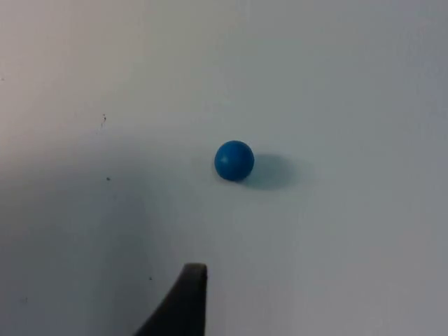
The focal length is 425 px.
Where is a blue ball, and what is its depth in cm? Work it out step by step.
Pixel: (234, 159)
Opposite edges: (234, 140), (234, 181)
Size in pixels = 181 - 140 = 41 px
Actual size ≈ 4.4 cm
Distance from the camera = focal length × actual size / size in pixels = 425 × 4.4 / 41 = 45.6 cm
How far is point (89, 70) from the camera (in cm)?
53.2
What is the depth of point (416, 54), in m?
0.555
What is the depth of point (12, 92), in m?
0.516
